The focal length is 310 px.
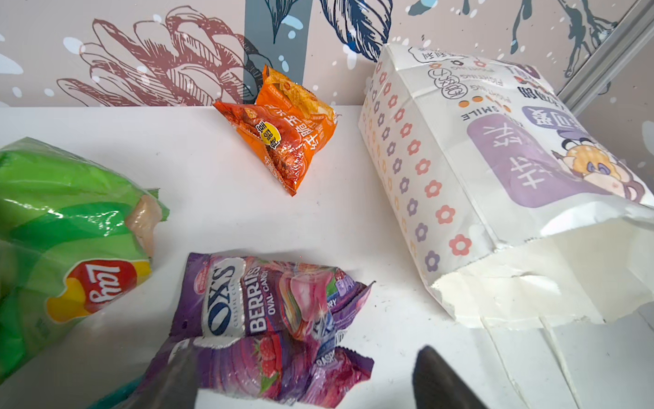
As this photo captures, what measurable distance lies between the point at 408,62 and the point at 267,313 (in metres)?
0.28

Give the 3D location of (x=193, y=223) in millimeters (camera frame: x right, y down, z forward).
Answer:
(-134, 17, 304)

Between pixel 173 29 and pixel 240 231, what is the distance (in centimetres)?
24.0

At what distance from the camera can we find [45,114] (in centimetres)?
33.1

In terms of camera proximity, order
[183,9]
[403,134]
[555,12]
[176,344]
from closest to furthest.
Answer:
[176,344]
[403,134]
[183,9]
[555,12]

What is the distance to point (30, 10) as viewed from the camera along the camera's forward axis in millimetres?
285

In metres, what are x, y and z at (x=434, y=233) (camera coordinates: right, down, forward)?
(0.079, 0.020, 0.240)

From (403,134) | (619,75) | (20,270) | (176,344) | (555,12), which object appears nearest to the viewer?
(20,270)

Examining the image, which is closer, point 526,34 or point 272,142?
point 272,142

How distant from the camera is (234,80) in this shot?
41.6cm

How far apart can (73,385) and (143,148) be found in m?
0.22

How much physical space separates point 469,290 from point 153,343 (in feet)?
0.97

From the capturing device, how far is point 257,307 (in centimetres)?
22.7

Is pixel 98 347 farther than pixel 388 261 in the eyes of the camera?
No

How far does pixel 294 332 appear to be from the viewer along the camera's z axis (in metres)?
0.21

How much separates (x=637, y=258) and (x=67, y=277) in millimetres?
463

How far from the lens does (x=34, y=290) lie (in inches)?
6.67

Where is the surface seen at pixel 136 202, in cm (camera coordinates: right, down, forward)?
(-13.1, -0.2, 20.5)

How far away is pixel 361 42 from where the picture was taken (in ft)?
1.45

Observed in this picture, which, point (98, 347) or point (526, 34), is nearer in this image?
point (98, 347)

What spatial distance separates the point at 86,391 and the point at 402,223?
26.7cm

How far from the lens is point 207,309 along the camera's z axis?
0.771 ft

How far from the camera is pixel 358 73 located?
18.74 inches
